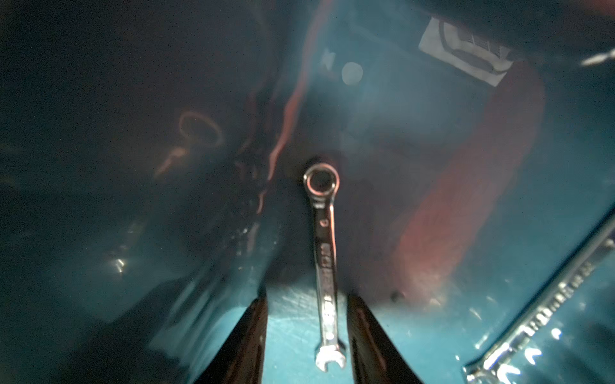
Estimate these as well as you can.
Prompt: Sideways, where's the small silver wrench at (x=324, y=265) compared to the fingertips?
Response: right: 0.007 metres

Prompt: How far is the small silver wrench at (x=324, y=265) from me, looking through this camera?
Response: 0.086 metres

Prompt: For the small silver wrench at (x=324, y=265), give the up-or-down offset from the gripper's boresight in the wrist image.
Response: up: 0.024 metres

